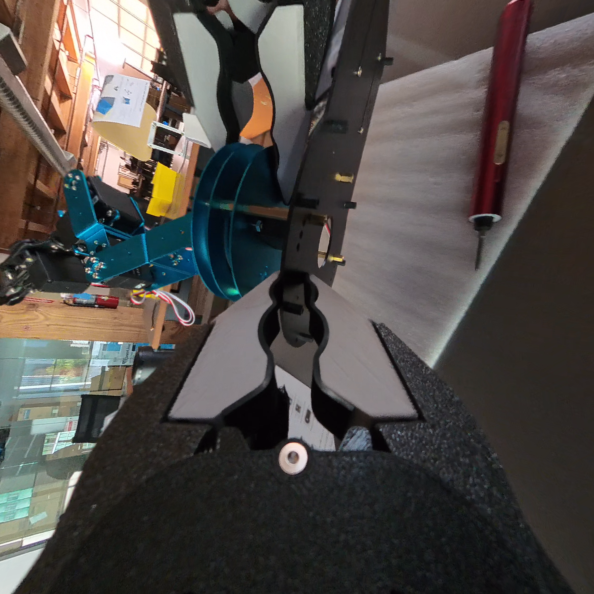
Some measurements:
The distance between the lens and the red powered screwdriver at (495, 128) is 17.9 cm.
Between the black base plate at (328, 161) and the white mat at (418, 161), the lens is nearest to the black base plate.
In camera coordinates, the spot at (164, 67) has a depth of 269.0 cm.
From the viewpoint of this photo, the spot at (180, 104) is 478.4 cm away.
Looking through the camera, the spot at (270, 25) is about 12.4 cm away.
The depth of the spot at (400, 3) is 30.3 cm.
